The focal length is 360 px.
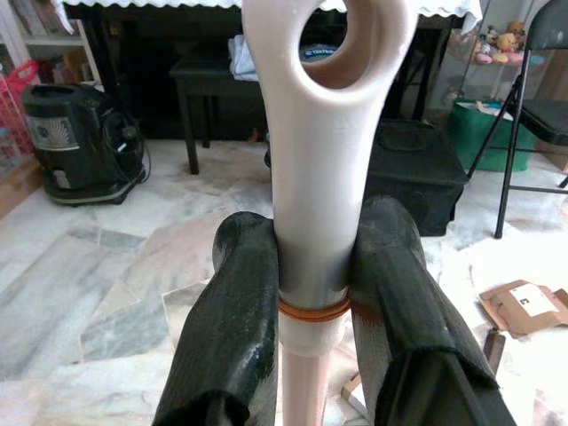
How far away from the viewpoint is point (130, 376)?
32.70 inches

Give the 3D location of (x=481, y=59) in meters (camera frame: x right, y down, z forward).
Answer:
(0.837, -0.665, 1.563)

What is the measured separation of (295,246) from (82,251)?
124.2 cm

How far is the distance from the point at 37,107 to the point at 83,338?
0.757m

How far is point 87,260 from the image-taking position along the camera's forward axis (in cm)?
110.4

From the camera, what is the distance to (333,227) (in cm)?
7.9

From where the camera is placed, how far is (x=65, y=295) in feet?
3.283

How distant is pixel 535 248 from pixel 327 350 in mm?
1360

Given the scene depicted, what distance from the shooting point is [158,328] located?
3.037 feet

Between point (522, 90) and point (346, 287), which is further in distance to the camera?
point (522, 90)

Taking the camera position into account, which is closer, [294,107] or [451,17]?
[294,107]

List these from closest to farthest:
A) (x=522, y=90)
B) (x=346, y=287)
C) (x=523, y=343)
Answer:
(x=346, y=287) → (x=523, y=343) → (x=522, y=90)

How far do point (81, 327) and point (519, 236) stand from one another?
1391 millimetres

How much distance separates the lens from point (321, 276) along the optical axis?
0.285ft

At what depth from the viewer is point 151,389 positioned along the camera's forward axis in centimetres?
81.0

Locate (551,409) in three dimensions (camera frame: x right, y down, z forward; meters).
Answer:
(0.577, 0.432, 0.796)

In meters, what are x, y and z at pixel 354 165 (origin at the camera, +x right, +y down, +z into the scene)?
(0.014, -0.010, 0.074)

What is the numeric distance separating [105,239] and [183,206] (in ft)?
0.929

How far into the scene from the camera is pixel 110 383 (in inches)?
32.19

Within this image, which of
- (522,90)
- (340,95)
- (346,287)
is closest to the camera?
(340,95)

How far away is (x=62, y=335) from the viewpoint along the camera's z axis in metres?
0.907

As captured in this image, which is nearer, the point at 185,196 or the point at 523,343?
the point at 523,343

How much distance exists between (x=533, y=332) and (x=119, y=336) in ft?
3.450
